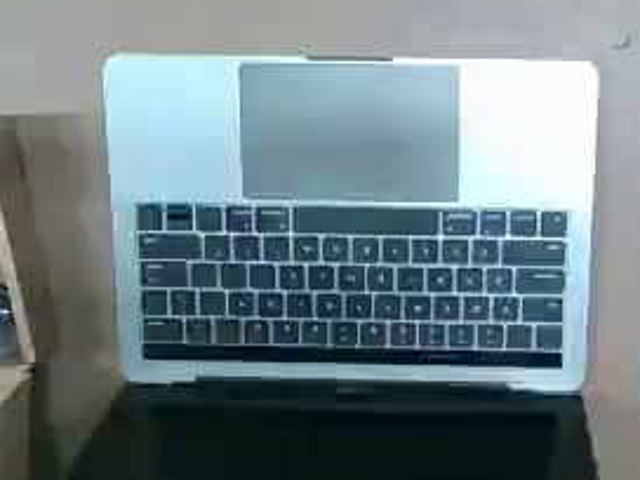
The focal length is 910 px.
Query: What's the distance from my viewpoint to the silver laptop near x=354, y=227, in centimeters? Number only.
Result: 58.3
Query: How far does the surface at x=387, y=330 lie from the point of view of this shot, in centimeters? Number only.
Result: 59.2
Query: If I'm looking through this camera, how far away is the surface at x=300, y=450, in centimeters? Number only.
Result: 54.6
